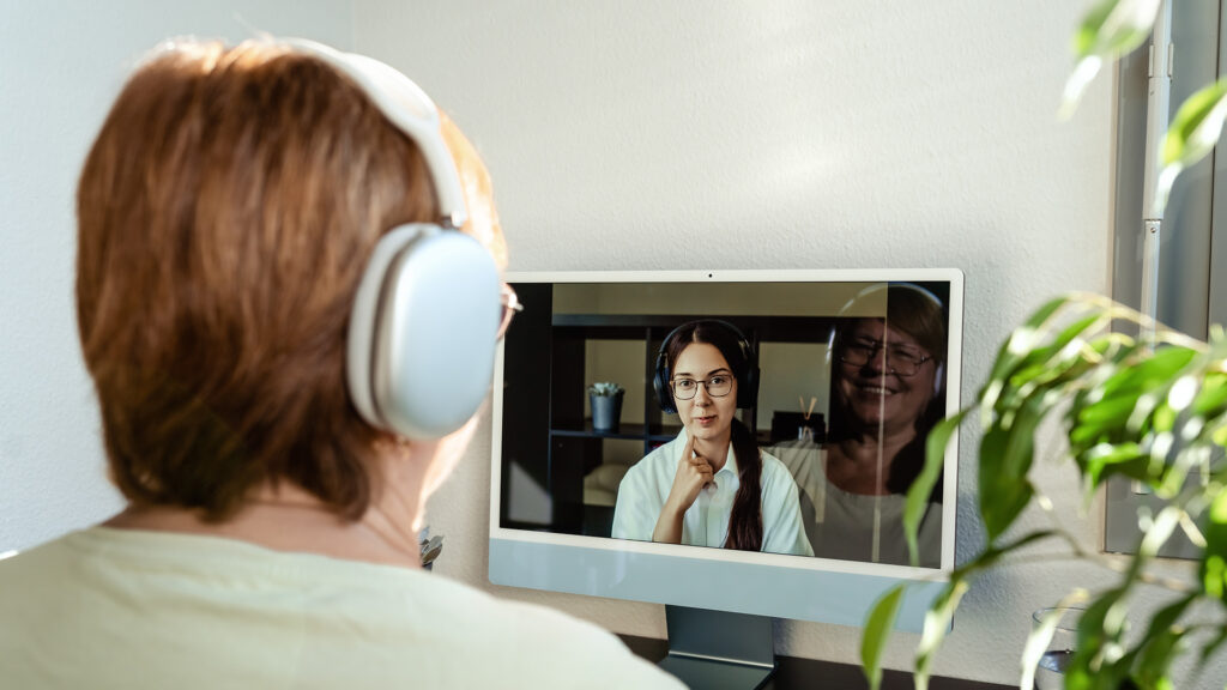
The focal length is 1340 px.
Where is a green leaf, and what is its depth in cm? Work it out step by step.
Position in the image: (928, 480)
Edges: (912, 566), (960, 410)
Size in the image = √((960 − 912)² + (566 − 410)²) = 163 px
True size ≈ 8.8 cm
Depth = focal length × true size / size in the image = 1340 × 8.8 / 163 = 72.3 cm
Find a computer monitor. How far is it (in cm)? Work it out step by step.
Position in the image: (796, 421)
Edges: (494, 457), (954, 442)
Size in the image = √((954 − 494)² + (457 − 442)²) = 460 px
True size ≈ 50.5 cm
Depth = focal length × true size / size in the image = 1340 × 50.5 / 460 = 147.1 cm
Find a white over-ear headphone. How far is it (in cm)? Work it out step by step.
Position in the image: (419, 286)
Edges: (394, 68), (435, 437)
Size in the image = √((435 − 394)² + (437 − 68)²) = 371 px
True size ≈ 21.0 cm
Depth = focal length × true size / size in the image = 1340 × 21.0 / 371 = 75.8 cm
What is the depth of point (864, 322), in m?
1.43
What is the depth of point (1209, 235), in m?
1.43
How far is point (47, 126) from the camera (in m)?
1.40
